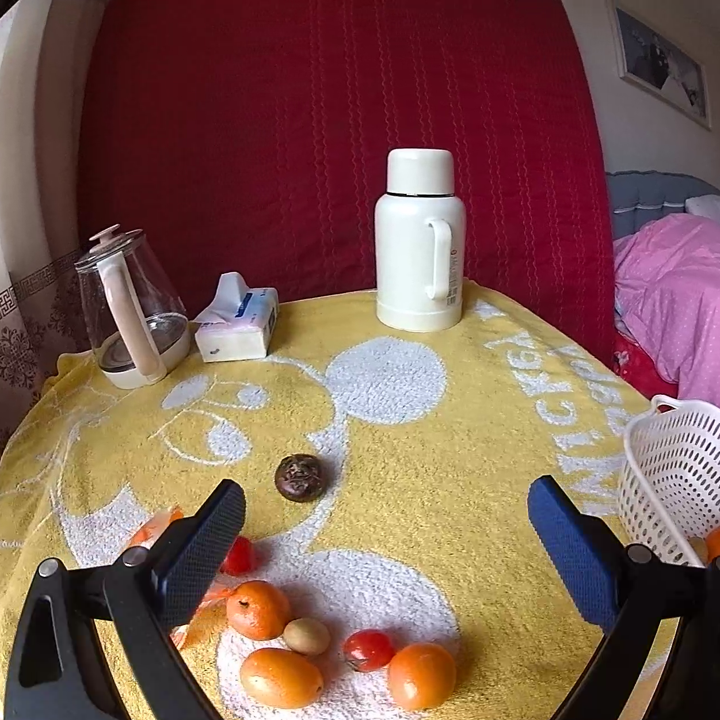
Q: To slide the red fruit near x=240, y=557 away from the centre of the photo, which side of it should you push on, right or left?
A: right
Q: Seen from the camera, does reaching the red fruit near x=240, y=557 from its right put the hand between the cherry tomato near x=368, y=650 and the red fruit near x=240, y=557?
A: yes
